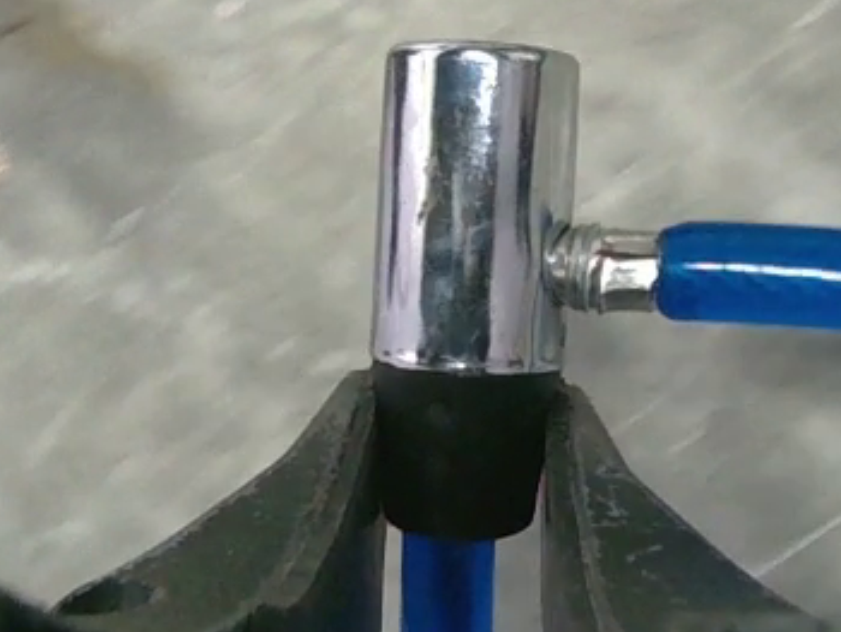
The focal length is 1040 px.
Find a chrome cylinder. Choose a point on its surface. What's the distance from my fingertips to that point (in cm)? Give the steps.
Where the fingertips would meet: pixel (488, 352), depth ≈ 14.9 cm
Chrome cylinder: pixel (479, 97), depth ≈ 11.7 cm
Ahead = object depth − fingertip depth = 11.7 − 14.9 = -3.2 cm
Right of the fingertips ≈ 0.0 cm
Down from the fingertips ≈ -3.2 cm
Distance = √(ahead² + right² + down²) = √((-3.2)² + 0.0² + (-3.2)²) = 4.5 cm
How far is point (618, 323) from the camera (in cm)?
20.2
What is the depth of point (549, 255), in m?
0.123
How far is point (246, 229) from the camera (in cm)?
26.0
